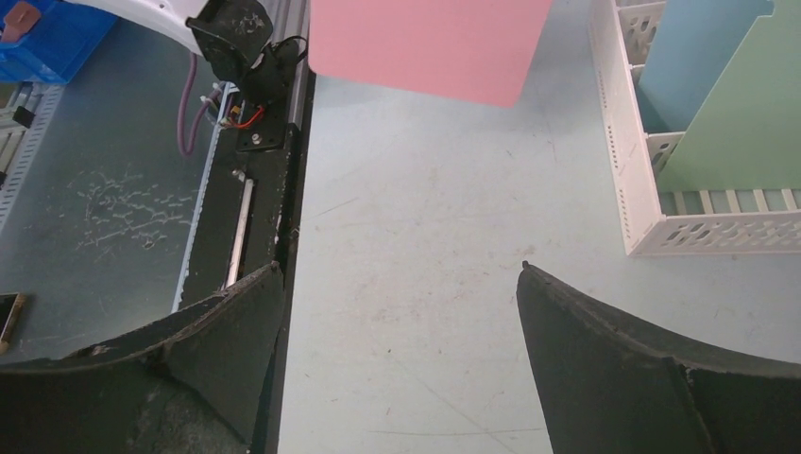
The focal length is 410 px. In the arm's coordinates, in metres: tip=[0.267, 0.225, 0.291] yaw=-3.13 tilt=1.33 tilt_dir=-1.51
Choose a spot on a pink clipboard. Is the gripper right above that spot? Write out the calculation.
Pink clipboard: pixel (446, 47)
Going straight down, the gripper lands at: (458, 363)
Error right in the image ~ 0.013 m (measured parallel to the ground, though from here the point appears left of the landing spot)
Error up in the image ~ 0.279 m
Image right, in the arm's axes = (cos(yaw), sin(yaw)) = (cos(-3.13), sin(-3.13)) = (-1.000, -0.012)
Image up, in the arm's axes = (-sin(yaw), cos(yaw)) = (0.012, -1.000)
Move = error right * image right + error up * image up = 0.013 * (-1.000, -0.012) + 0.279 * (0.012, -1.000) = (-0.010, -0.279) m
Target = tip + move = (0.267, 0.225) + (-0.010, -0.279) = (0.257, -0.054) m
Length of the move = sqrt((-0.010)**2 + (-0.279)**2) = 0.279 m
Lined up (within 0.02 m)? 0.279 >= 0.02, so no
